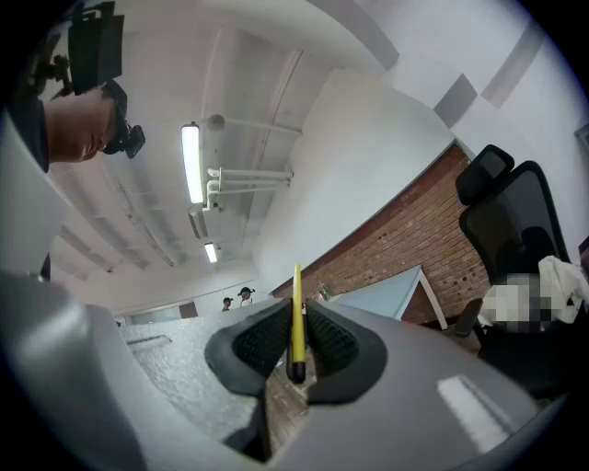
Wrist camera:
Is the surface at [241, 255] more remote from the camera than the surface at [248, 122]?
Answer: Yes
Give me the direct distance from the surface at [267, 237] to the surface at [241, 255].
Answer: ~194 centimetres
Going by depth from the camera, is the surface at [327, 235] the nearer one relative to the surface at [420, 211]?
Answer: No
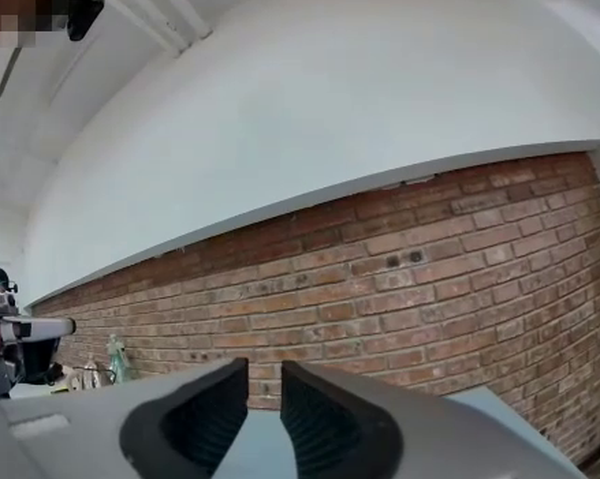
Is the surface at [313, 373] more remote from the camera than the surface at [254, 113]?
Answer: No
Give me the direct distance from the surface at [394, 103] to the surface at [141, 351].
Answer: ~143 centimetres
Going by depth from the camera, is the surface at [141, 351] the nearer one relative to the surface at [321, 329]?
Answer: No
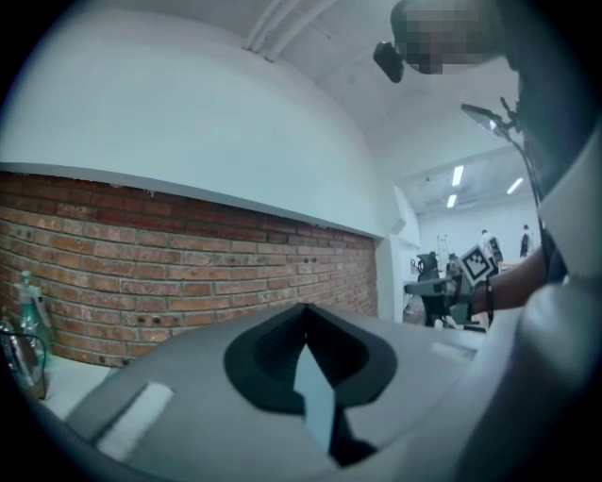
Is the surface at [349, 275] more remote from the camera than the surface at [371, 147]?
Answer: No
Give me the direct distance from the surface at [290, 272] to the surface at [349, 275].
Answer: ~61 centimetres
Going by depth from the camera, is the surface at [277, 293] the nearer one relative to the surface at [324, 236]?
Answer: Yes
